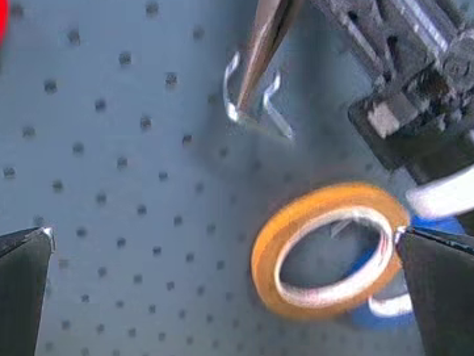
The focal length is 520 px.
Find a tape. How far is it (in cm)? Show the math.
Position in the image: (363, 204)
Edge pixels: (256, 288), (406, 213)
Apparent span = √((406 - 256)² + (288 - 213)²) = 168 px
True span ≈ 10.5 cm
Distance = focal length × true span / apparent span = 520 × 10.5 / 168 = 32.5 cm
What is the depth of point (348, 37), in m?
0.16
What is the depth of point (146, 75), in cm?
23.0
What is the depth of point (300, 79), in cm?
25.2
